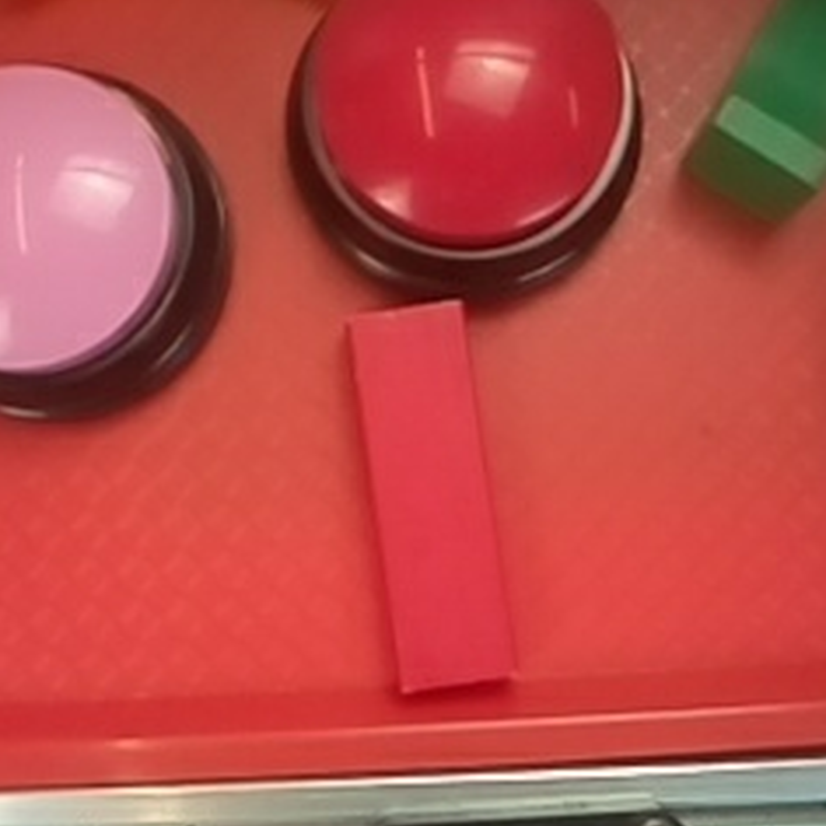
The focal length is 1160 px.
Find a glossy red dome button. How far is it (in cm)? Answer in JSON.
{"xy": [470, 99], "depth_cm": 25.2}
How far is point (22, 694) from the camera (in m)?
0.279
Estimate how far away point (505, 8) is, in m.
0.251
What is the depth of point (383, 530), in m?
0.269
